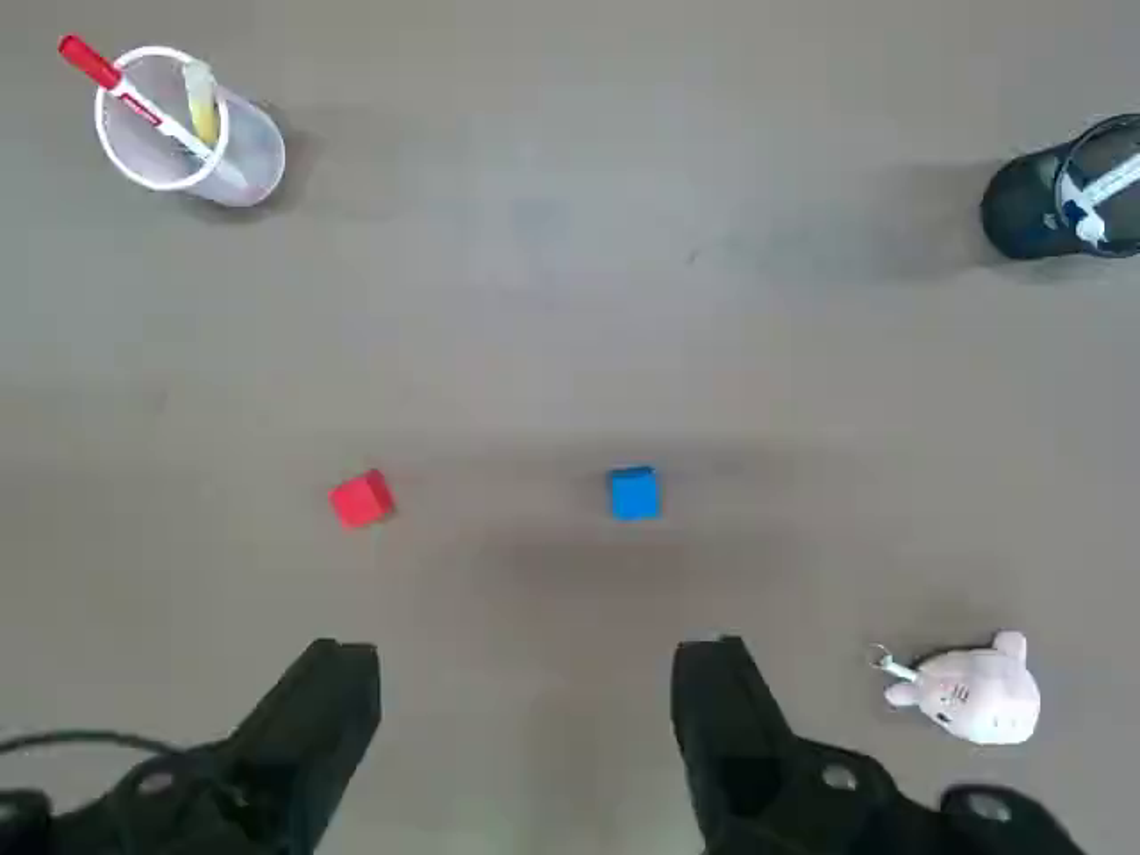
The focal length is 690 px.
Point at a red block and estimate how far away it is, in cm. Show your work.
Position in the image: (360, 499)
Edges: (335, 514), (389, 487)
Apparent span = sqrt((389 - 335)**2 + (514 - 487)**2) = 60 px
Real span ~ 4.8 cm
Distance = focal length * real span / apparent span = 690 * 4.8 / 60 = 55.2 cm
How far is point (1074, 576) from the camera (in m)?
0.59
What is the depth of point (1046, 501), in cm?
58.1
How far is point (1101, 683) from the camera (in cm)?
60.5
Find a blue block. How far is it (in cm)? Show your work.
Position in the image: (633, 492)
Edges: (632, 467), (638, 520)
Apparent span = sqrt((638 - 632)**2 + (520 - 467)**2) = 53 px
Real span ~ 4.3 cm
Distance = focal length * real span / apparent span = 690 * 4.3 / 53 = 56.0 cm
